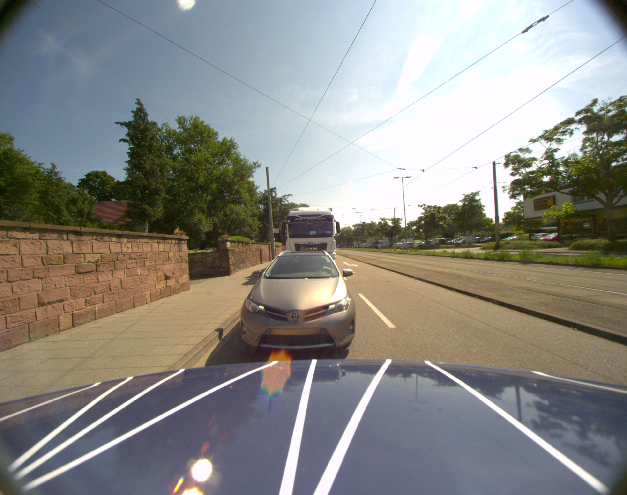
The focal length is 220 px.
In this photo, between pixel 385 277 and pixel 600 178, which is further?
pixel 600 178

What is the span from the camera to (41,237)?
378 cm

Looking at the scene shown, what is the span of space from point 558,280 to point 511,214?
56607mm

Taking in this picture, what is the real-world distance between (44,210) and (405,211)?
43.0 meters

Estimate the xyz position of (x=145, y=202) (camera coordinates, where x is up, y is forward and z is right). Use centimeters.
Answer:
(298, 1383, -1066)

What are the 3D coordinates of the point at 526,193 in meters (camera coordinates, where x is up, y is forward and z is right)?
(5.30, 20.90, 20.09)

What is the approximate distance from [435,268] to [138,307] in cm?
1406

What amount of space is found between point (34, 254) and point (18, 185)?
34.6 meters

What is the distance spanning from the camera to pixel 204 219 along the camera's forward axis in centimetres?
2360

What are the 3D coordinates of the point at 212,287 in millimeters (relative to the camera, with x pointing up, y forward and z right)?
(-1641, 9729, -4521)

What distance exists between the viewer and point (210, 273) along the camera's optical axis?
12922mm

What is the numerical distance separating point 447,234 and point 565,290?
264 feet

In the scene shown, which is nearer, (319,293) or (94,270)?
(319,293)

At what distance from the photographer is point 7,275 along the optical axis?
11.0 ft

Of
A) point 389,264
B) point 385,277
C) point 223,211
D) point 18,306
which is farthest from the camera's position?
point 223,211

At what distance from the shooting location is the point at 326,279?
488cm

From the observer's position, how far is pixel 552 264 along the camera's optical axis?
10.5 m

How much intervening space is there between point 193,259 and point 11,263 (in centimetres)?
973

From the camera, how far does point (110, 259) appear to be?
5056mm

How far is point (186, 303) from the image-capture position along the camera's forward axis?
6.60m

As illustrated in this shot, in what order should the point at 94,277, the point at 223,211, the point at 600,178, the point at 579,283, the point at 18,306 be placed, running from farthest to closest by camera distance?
1. the point at 223,211
2. the point at 600,178
3. the point at 579,283
4. the point at 94,277
5. the point at 18,306

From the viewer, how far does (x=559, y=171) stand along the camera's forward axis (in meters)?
17.3

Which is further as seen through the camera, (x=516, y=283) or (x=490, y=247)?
(x=490, y=247)
